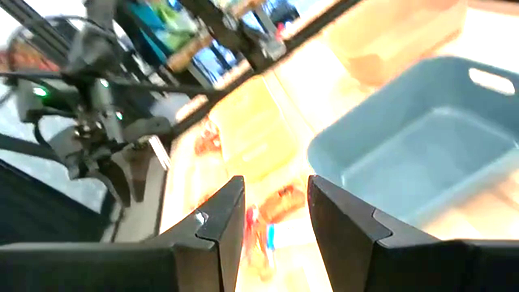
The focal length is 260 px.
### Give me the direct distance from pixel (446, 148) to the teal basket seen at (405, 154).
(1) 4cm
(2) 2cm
1

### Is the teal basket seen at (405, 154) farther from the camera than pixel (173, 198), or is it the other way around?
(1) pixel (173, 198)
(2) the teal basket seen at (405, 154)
1

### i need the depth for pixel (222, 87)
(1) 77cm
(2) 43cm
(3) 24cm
1

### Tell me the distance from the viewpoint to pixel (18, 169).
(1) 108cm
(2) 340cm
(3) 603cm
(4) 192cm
4

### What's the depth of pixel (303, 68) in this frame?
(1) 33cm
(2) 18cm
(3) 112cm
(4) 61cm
4

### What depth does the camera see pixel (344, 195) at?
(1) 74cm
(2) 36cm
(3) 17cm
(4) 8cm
4

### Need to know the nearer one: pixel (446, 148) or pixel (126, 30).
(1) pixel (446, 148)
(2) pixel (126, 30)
1

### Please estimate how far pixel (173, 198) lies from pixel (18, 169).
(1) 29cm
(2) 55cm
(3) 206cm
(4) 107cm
3

